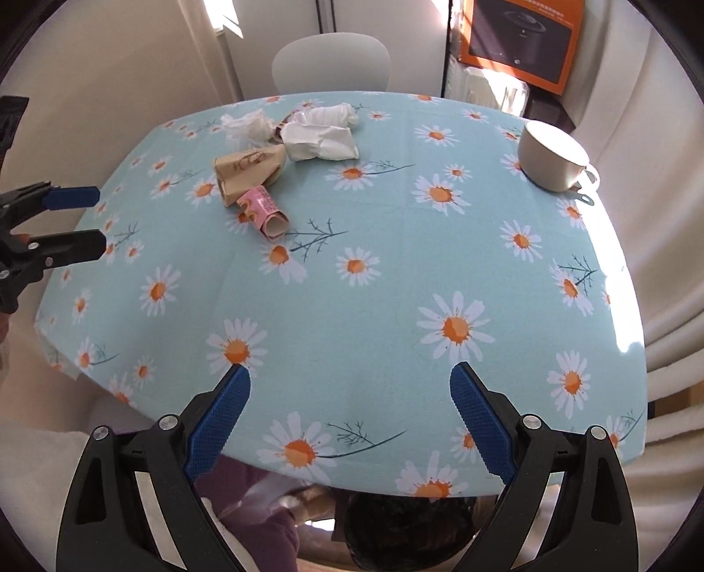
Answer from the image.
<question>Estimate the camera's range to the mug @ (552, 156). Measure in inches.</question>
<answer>8.8 in or so.</answer>
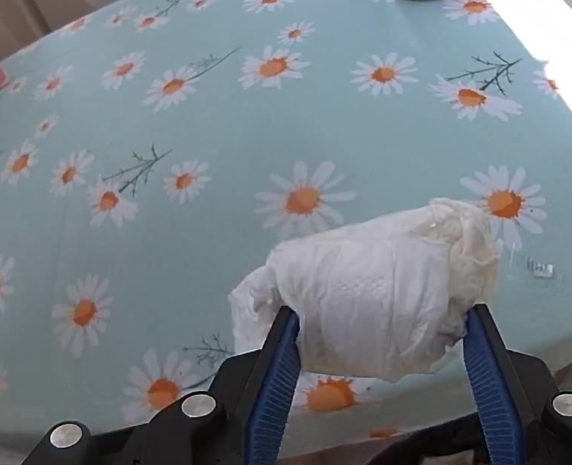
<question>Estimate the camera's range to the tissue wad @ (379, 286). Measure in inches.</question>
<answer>4.4 in or so.</answer>
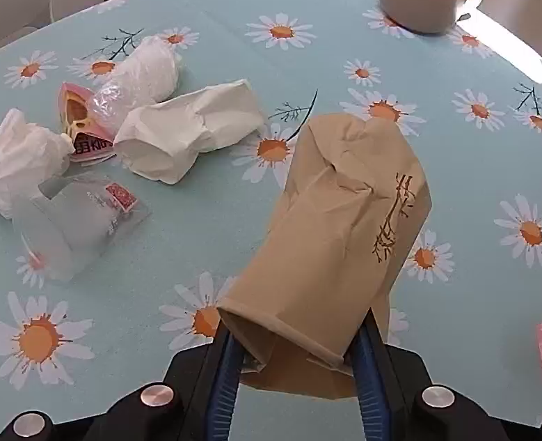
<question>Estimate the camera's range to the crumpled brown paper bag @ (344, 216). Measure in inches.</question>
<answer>4.5 in or so.</answer>
